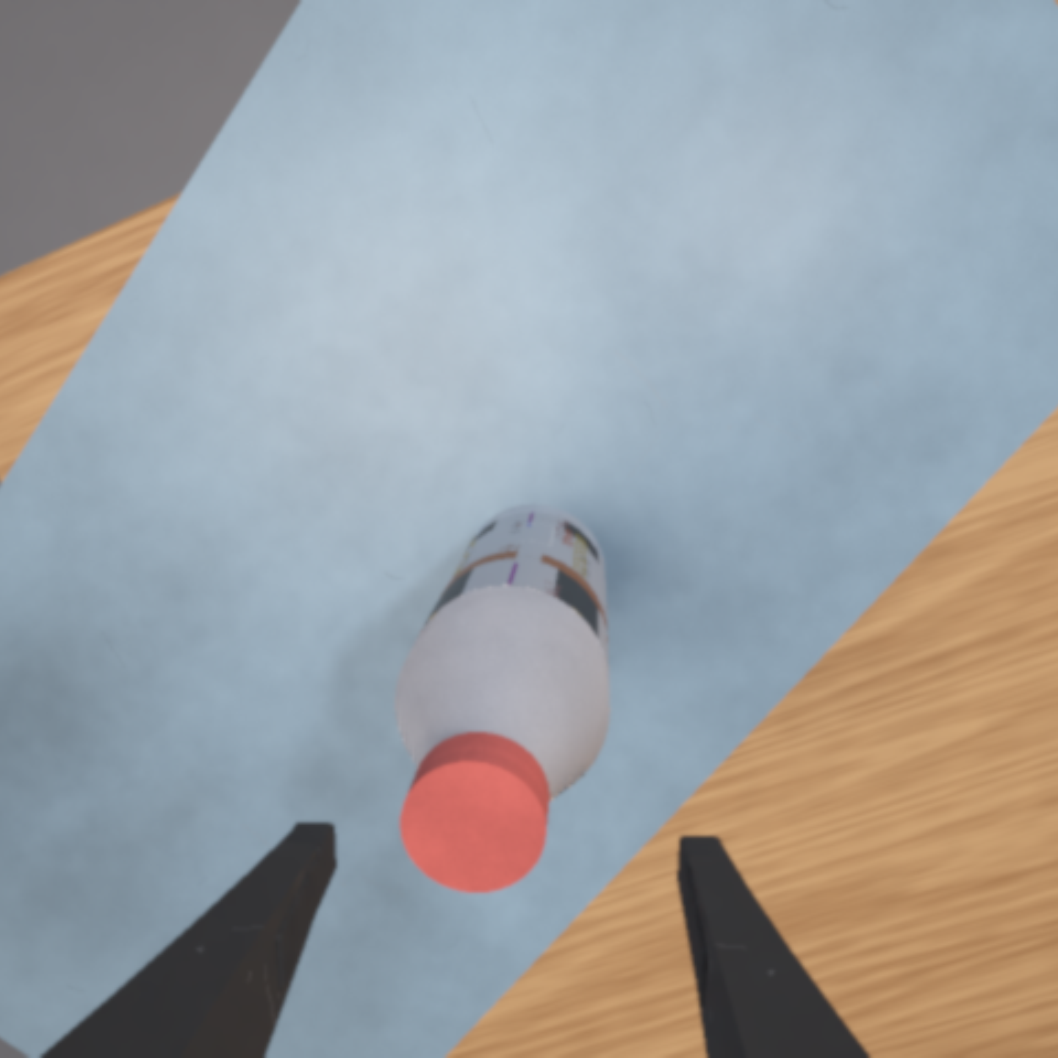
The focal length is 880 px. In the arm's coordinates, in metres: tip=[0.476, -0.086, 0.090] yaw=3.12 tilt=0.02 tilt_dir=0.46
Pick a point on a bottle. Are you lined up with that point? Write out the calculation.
Bottle: at (503, 697)
Going straight down, the gripper lands at: (516, 788)
Error right in the picture ≈ -0.005 m
Error up in the picture ≈ 0.007 m
Picture right, in the arm's axes = (cos(yaw), sin(yaw)) = (cos(3.12), sin(3.12)) = (-1.000, 0.022)
Picture up, in the arm's axes = (-sin(yaw), cos(yaw)) = (-0.022, -1.000)
Move = error right * picture right + error up * picture up = -0.005 * (-1.000, 0.022) + 0.007 * (-0.022, -1.000) = (0.005, -0.007) m
Target = tip + move = (0.476, -0.086) + (0.005, -0.007) = (0.481, -0.093) m
Length of the move = sqrt(0.005^2 + (-0.007)^2) = 0.009 m
Lined up (within 0.02 m)? 0.009 < 0.02, so yes
